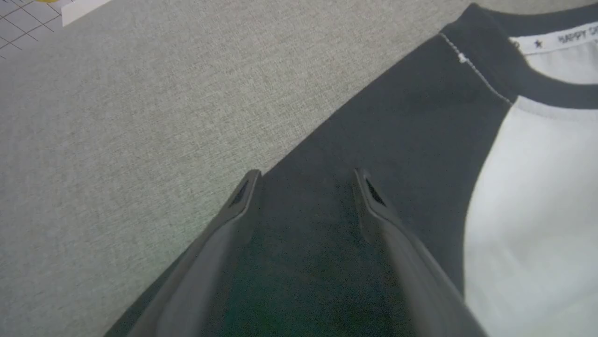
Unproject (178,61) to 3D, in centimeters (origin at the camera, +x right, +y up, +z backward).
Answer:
(-7.4, 6.1, -13.8)

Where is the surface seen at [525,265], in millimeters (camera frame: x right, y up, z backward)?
(93, -43, -88)

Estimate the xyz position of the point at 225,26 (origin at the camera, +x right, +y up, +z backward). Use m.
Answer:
(-0.046, 0.085, -0.143)

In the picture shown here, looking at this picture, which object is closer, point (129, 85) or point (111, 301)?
point (111, 301)

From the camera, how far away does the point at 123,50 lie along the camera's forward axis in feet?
0.489

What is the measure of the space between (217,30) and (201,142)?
0.077 m

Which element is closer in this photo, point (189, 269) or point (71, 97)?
point (189, 269)

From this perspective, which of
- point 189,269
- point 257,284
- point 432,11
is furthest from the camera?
point 432,11

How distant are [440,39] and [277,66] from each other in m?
0.089

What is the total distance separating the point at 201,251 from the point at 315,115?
79 mm

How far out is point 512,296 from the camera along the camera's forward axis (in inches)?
3.36

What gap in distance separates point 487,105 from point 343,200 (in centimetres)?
8.4

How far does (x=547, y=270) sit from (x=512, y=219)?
0.074 ft

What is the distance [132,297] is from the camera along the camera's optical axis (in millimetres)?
100

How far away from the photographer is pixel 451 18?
0.124 m

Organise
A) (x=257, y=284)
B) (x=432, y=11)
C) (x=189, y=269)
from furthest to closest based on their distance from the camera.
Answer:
(x=432, y=11), (x=257, y=284), (x=189, y=269)

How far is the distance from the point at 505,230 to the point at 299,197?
8.9 centimetres

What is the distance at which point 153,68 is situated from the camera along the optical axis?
139mm

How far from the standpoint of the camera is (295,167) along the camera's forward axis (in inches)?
4.35

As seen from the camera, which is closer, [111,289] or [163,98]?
[111,289]

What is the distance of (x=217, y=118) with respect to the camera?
0.122 m

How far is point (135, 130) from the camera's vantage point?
4.96 inches

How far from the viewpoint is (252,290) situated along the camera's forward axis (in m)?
0.099
